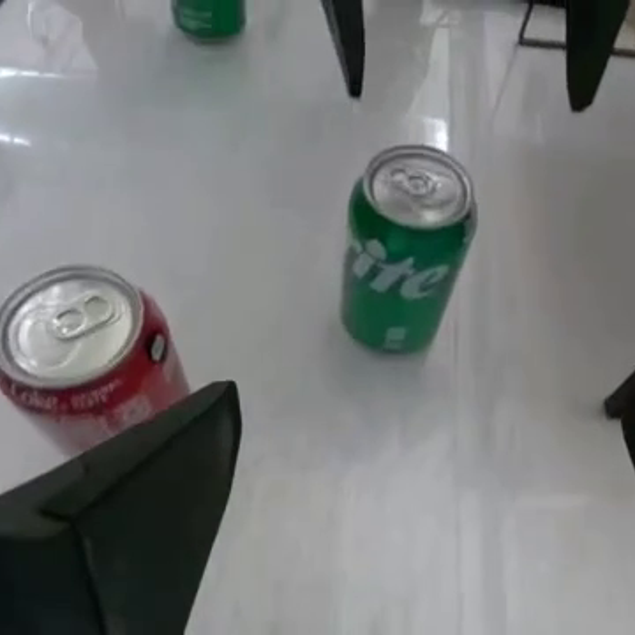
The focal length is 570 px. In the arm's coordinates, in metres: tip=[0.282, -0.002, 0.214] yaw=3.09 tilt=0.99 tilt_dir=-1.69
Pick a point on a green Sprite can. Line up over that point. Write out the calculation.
Green Sprite can: pixel (408, 247)
Where the gripper would land: (353, 614)
Gap right in the picture ≈ 0.014 m
Gap up in the picture ≈ 0.140 m
Picture right, in the arm's axes = (cos(yaw), sin(yaw)) = (cos(3.09), sin(3.09)) = (-0.999, 0.052)
Picture up, in the arm's axes = (-sin(yaw), cos(yaw)) = (-0.052, -0.999)
Move = gap right × picture right + gap up × picture up = 0.014 × (-0.999, 0.052) + 0.140 × (-0.052, -0.999) = (-0.021, -0.139) m
Target = tip + move = (0.282, -0.002) + (-0.021, -0.139) = (0.261, -0.141) m
Length of the move = √((-0.021)² + (-0.139)²) = 0.141 m
Lined up to begin with (within 0.02 m)? 0.141 ≥ 0.02, so no
